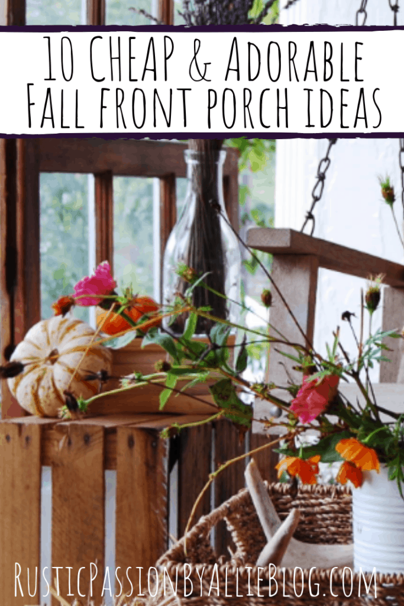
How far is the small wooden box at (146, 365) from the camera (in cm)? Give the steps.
Endpoints: (87, 411), (217, 411)
Real size ≈ 17.7 cm
Apparent size = 217 − 87 = 130 px
Focal length ≈ 1430 px
Distance = focal length × real size ÷ apparent size = 1430 × 17.7 ÷ 130 = 194.7 cm
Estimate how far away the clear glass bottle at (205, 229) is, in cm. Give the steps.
Endpoints: (212, 140), (212, 314)
Real size ≈ 23.9 cm
Apparent size = 314 − 140 = 174 px
Distance = focal length × real size ÷ apparent size = 1430 × 23.9 ÷ 174 = 196.4 cm
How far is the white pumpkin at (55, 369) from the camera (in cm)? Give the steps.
Endpoints: (10, 358), (111, 358)
Real size ≈ 13.4 cm
Apparent size = 111 − 10 = 101 px
Distance = focal length × real size ÷ apparent size = 1430 × 13.4 ÷ 101 = 189.7 cm
